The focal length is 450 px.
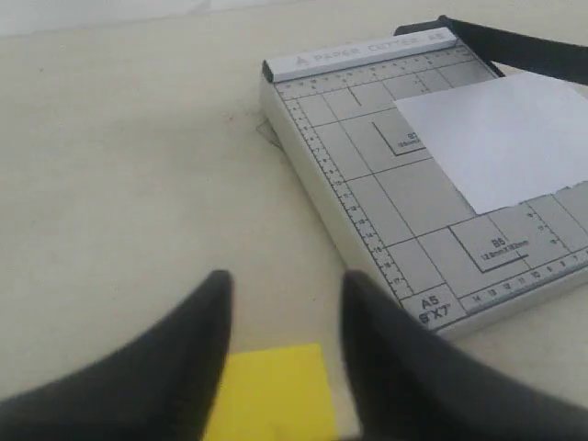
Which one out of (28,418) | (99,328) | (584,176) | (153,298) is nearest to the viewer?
(28,418)

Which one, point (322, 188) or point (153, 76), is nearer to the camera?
point (322, 188)

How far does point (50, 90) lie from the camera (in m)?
0.37

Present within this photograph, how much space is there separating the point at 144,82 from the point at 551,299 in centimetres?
33.8

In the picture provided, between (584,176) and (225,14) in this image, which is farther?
(225,14)

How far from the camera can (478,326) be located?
90mm

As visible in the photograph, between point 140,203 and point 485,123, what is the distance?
0.24m

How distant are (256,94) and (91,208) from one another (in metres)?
0.16

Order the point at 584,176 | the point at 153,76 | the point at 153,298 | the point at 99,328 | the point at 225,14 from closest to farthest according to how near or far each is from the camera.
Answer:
the point at 99,328 → the point at 153,298 → the point at 584,176 → the point at 153,76 → the point at 225,14

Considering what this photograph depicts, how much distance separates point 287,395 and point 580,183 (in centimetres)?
22.9

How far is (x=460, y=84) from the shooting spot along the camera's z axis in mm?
343

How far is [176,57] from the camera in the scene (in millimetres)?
404

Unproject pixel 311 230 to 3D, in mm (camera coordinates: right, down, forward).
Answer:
(13, 20, 300)

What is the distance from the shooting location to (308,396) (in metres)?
0.19

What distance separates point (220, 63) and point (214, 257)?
198mm

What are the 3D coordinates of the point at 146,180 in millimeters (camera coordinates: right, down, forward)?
(-102, -14, 318)

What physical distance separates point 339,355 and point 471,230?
104 millimetres

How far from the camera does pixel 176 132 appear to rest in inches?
13.71

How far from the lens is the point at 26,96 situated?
0.36 m

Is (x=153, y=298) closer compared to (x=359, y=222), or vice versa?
(x=153, y=298)

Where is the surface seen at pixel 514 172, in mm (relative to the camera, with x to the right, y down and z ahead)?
(142, -18, 291)

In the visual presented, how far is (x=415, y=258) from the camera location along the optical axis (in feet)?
0.82

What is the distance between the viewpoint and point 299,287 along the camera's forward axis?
0.899 feet
